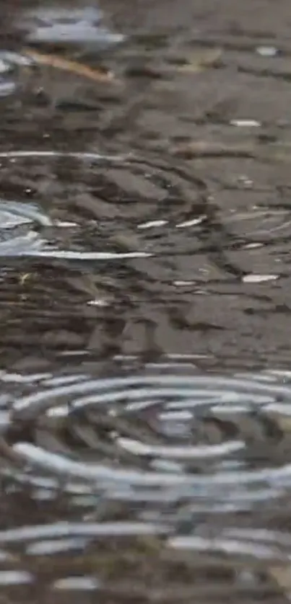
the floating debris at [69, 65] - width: 6 mm
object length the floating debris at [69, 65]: 55 mm
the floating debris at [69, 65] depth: 1095 mm
